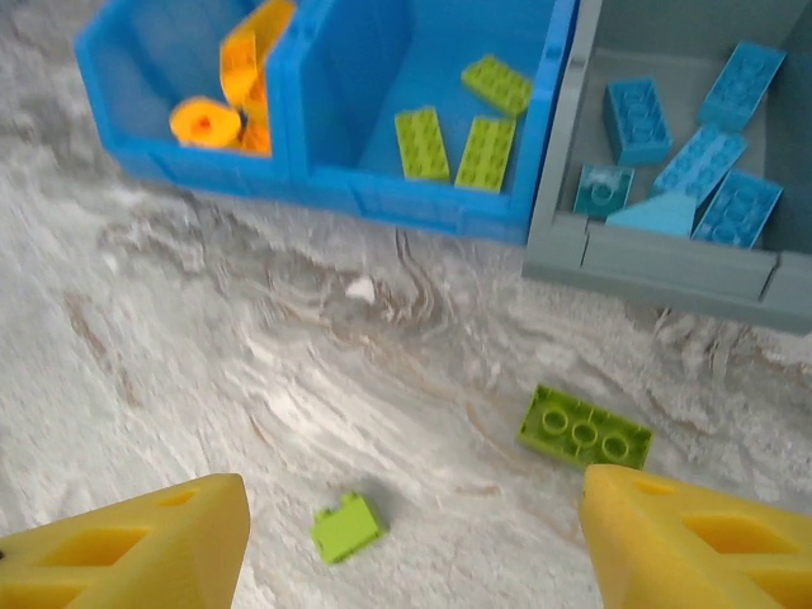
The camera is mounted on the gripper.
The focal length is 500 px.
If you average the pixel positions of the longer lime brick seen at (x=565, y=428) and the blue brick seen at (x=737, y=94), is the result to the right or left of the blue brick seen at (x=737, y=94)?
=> left
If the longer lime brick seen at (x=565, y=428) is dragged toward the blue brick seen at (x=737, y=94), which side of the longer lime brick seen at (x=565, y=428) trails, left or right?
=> left
